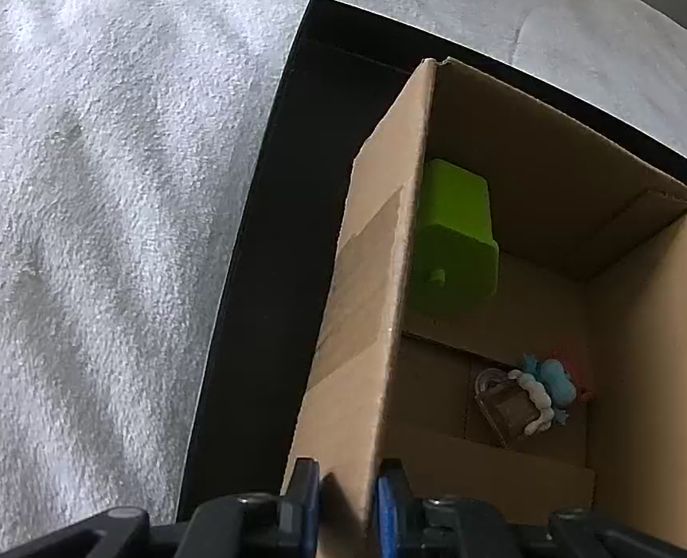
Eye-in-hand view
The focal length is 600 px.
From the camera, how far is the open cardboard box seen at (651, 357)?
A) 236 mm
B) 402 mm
A
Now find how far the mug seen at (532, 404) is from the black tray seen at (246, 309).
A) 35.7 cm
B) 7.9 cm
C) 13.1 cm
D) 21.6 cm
C
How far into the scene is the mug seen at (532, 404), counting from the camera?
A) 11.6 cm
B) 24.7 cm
B
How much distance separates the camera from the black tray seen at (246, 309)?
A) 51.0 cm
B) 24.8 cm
B
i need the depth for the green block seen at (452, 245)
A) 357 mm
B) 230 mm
B
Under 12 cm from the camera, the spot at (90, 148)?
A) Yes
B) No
B
